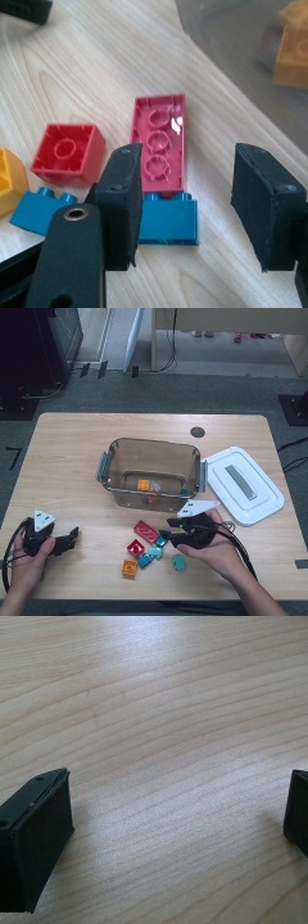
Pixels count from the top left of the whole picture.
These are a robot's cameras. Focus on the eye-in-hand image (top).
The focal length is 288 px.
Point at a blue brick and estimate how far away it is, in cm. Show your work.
Pixel: (170, 220)
Endpoints: (168, 200), (168, 244)
Size in the image = 244 - 200 = 44 px
True size ≈ 2.1 cm
Depth = focal length × true size / size in the image = 288 × 2.1 / 44 = 13.7 cm
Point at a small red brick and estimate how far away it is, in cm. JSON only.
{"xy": [69, 152], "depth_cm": 16.9}
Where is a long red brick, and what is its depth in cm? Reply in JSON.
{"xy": [160, 140], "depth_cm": 16.8}
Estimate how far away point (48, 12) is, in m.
0.252
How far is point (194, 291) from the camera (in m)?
0.135
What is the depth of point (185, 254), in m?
0.144
